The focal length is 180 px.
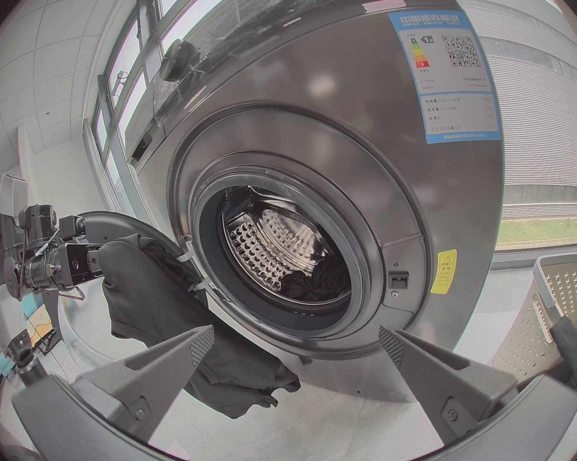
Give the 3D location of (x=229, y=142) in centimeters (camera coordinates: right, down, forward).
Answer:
(-6.9, -10.3, 19.1)

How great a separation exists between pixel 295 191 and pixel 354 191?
5.9 cm

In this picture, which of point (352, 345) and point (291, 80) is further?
point (352, 345)

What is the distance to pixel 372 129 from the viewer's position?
0.118 meters

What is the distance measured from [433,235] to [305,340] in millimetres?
295

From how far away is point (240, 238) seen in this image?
0.565 metres

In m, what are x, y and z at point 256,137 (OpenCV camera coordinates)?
(-0.034, -0.098, 0.173)

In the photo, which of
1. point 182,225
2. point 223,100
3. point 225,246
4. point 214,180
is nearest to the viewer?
point 223,100

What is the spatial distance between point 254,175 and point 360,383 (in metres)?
0.473

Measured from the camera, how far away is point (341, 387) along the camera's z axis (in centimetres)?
35.4

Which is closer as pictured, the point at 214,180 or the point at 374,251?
the point at 374,251

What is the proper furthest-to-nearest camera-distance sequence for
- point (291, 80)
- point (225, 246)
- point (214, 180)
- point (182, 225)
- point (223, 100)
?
point (225, 246)
point (182, 225)
point (214, 180)
point (223, 100)
point (291, 80)

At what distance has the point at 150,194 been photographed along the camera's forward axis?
332mm

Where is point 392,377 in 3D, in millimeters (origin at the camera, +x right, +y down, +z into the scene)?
(204, 287, 247)

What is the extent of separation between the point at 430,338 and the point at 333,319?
160 mm

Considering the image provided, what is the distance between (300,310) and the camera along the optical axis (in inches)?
14.41

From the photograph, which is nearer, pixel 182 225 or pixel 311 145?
pixel 311 145

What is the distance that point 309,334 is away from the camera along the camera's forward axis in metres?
0.295

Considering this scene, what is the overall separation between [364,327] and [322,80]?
0.966 ft

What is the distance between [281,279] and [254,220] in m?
0.237

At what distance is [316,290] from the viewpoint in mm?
433

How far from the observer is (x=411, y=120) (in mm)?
101

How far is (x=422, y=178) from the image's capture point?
0.379 ft
